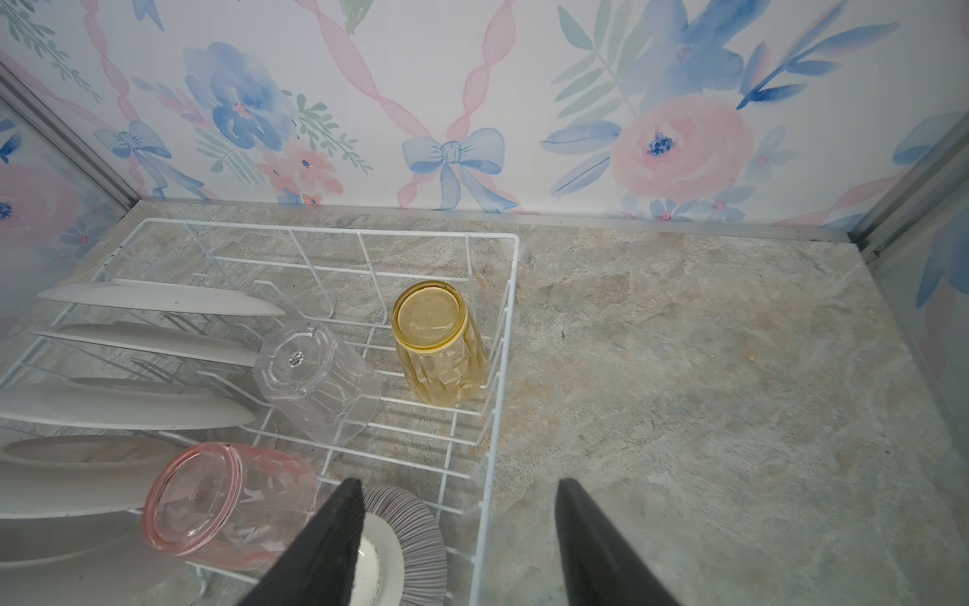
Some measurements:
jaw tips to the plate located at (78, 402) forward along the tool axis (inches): 5
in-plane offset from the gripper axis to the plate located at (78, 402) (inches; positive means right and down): -10, 3
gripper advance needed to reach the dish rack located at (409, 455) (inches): 7
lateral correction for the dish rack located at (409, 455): left
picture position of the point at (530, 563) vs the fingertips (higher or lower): lower
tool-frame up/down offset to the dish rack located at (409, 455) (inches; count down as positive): 7
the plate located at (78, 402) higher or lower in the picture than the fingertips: higher
